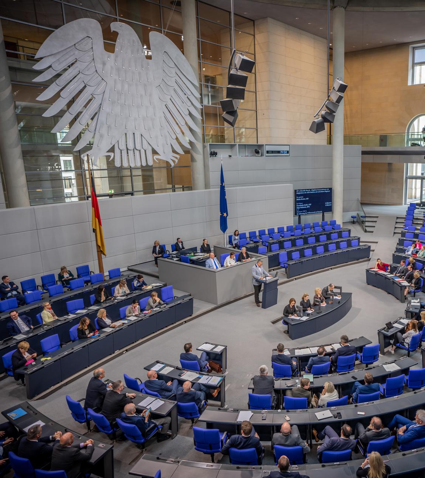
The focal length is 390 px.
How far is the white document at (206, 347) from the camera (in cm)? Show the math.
Edge pixels: (197, 348), (215, 346)
Real span ≈ 36.2 cm
Span in pixels = sqrt((215 - 197)^2 + (348 - 346)^2) = 18 px
Depth = focal length * real span / span in pixels = 390 * 36.2 / 18 = 784.3 cm
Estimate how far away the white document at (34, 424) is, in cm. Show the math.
Edge pixels: (24, 431), (43, 421)
Real span ≈ 29.6 cm
Span in pixels = sqrt((43 - 24)^2 + (431 - 421)^2) = 21 px
Depth = focal length * real span / span in pixels = 390 * 29.6 / 21 = 549.7 cm
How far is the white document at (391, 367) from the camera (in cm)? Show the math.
Edge pixels: (382, 365), (400, 368)
Real span ≈ 33.1 cm
Span in pixels = sqrt((400 - 382)^2 + (368 - 365)^2) = 18 px
Depth = focal length * real span / span in pixels = 390 * 33.1 / 18 = 717.2 cm
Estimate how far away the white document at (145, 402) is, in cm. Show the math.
Edge pixels: (137, 405), (155, 398)
Real span ≈ 29.2 cm
Span in pixels = sqrt((155 - 137)^2 + (405 - 398)^2) = 19 px
Depth = focal length * real span / span in pixels = 390 * 29.2 / 19 = 599.4 cm
